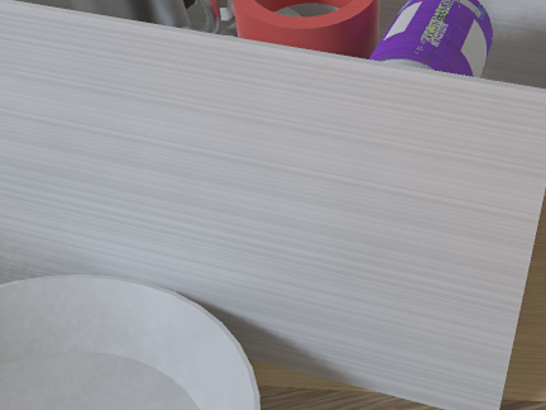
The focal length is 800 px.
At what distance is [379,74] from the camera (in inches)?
14.85

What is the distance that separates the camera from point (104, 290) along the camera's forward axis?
0.523 meters

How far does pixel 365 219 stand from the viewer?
1.404ft

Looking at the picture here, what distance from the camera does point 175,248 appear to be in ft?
1.620

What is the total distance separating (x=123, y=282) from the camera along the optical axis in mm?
520

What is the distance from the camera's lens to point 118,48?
427mm

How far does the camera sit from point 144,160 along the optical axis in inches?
18.24

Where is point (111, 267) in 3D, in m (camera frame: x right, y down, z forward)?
(-0.102, 0.040, 0.524)

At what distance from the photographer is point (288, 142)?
1.375 feet

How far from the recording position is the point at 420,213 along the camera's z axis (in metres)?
0.413

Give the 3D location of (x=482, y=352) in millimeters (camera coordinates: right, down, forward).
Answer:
(119, 84, 449)
